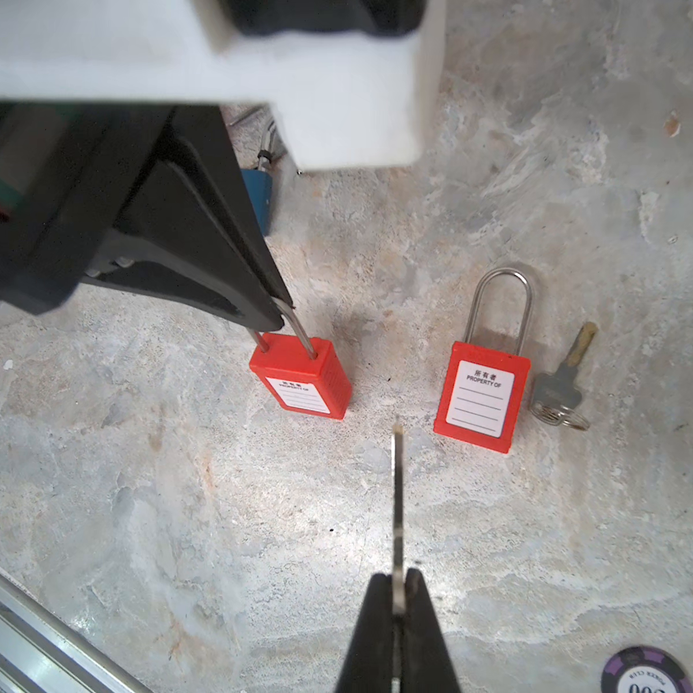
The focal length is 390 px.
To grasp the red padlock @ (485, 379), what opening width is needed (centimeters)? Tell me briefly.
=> The breadth of the red padlock @ (485, 379) is about 3.9 centimeters.
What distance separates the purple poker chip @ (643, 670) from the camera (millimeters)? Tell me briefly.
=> The camera sees the purple poker chip @ (643, 670) at a depth of 190 millimeters.
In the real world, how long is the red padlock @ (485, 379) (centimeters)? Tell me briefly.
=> Based on the photo, the length of the red padlock @ (485, 379) is estimated at 9.1 centimeters.
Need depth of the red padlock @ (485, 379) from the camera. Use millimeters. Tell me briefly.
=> The camera is separated from the red padlock @ (485, 379) by 193 millimeters.
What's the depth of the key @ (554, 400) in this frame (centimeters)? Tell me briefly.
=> The key @ (554, 400) has a depth from the camera of 20.2 centimeters.
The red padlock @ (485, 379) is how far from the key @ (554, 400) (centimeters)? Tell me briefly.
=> Measured in 3D, the distance from the key @ (554, 400) to the red padlock @ (485, 379) is 4.1 centimeters.
